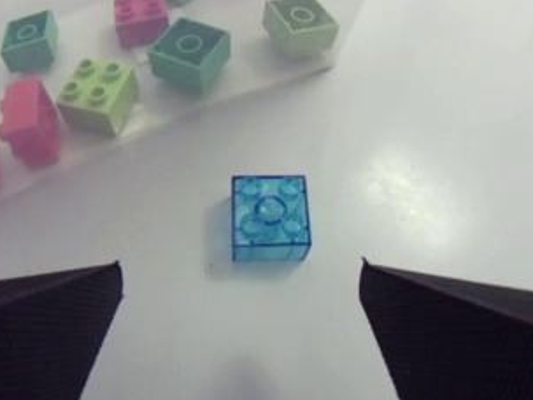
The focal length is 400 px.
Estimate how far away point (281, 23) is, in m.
0.173
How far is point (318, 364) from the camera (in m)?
0.144
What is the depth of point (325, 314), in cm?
15.4
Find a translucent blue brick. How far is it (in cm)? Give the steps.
Pixel: (270, 218)
Endpoints: (230, 219), (307, 219)
Apparent span = 307 - 230 = 77 px
Actual span ≈ 3.0 cm
Distance = focal length * actual span / apparent span = 400 * 3.0 / 77 = 15.6 cm
